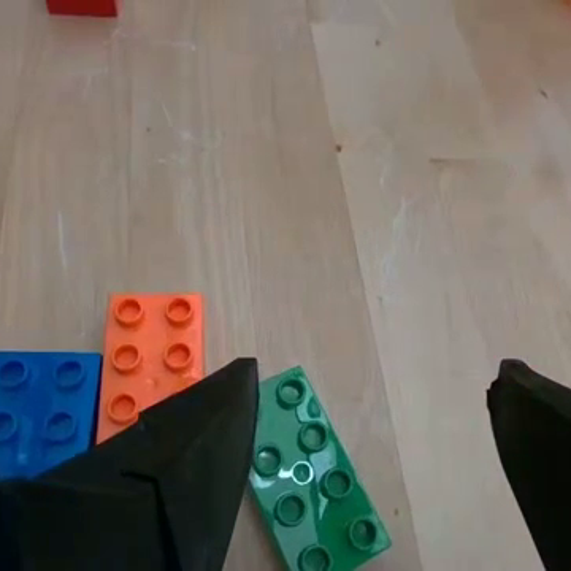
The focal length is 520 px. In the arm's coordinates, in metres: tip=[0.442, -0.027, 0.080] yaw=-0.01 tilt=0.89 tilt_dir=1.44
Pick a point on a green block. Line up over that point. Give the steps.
Green block: at (308, 467)
Where the gripper would land: (331, 448)
Offset right in the image ≈ -0.008 m
Offset up in the image ≈ -0.006 m
Image right, in the arm's axes = (cos(yaw), sin(yaw)) = (cos(-0.01), sin(-0.01)) = (1.000, -0.010)
Image up, in the arm's axes = (-sin(yaw), cos(yaw)) = (0.010, 1.000)
Move = offset right * image right + offset up * image up = -0.008 * (1.000, -0.010) + (-0.006) * (0.010, 1.000) = (-0.008, -0.006) m
Goal = tip + move = (0.442, -0.027) + (-0.008, -0.006) = (0.434, -0.033) m
Length of the move = sqrt((-0.008)^2 + (-0.006)^2) = 0.010 m
Lined up before moving (within 0.02 m)? 0.010 < 0.02, so yes
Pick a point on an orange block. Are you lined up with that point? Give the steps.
Orange block: at (151, 364)
Where the gripper would land: (331, 448)
Offset right in the image ≈ -0.059 m
Offset up in the image ≈ 0.023 m
Image right, in the arm's axes = (cos(yaw), sin(yaw)) = (cos(-0.01), sin(-0.01)) = (1.000, -0.010)
Image up, in the arm's axes = (-sin(yaw), cos(yaw)) = (0.010, 1.000)
Move = offset right * image right + offset up * image up = -0.059 * (1.000, -0.010) + 0.023 * (0.010, 1.000) = (-0.059, 0.024) m
Goal = tip + move = (0.442, -0.027) + (-0.059, 0.024) = (0.383, -0.003) m
Length of the move = sqrt((-0.059)^2 + 0.024^2) = 0.064 m
Lined up (within 0.02 m)? 0.064 >= 0.02, so no
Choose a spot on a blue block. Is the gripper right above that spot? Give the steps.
Blue block: at (35, 416)
Where the gripper would land: (331, 448)
Offset right in the image ≈ -0.090 m
Offset up in the image ≈ 0.005 m
Image right, in the arm's axes = (cos(yaw), sin(yaw)) = (cos(-0.01), sin(-0.01)) = (1.000, -0.010)
Image up, in the arm's axes = (-sin(yaw), cos(yaw)) = (0.010, 1.000)
Move = offset right * image right + offset up * image up = -0.090 * (1.000, -0.010) + 0.005 * (0.010, 1.000) = (-0.090, 0.006) m
Goal = tip + move = (0.442, -0.027) + (-0.090, 0.006) = (0.352, -0.021) m
Length of the move = sqrt((-0.090)^2 + 0.006^2) = 0.090 m
Lined up (within 0.02 m)? 0.090 >= 0.02, so no
